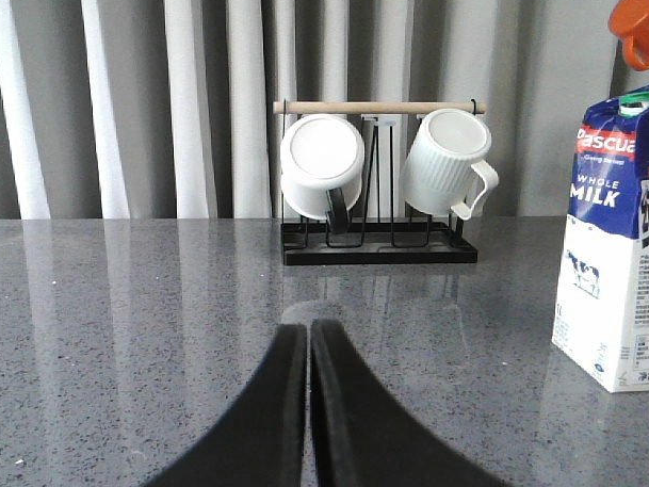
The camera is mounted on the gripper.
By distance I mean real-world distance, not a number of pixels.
Prompt: Compute the norm of the vector from the spot at (489, 297) to the spot at (301, 370). Say it as you would aloud.
Response: Eighteen inches

Prompt: How far back from the spot at (301, 370) is the spot at (489, 297) along the optical axis? Say it as you would aloud.
Response: Sixteen inches

Prompt: I want to know how far the spot at (69, 68) is from the camera. Say it as you would aloud.
Response: Twenty-eight inches

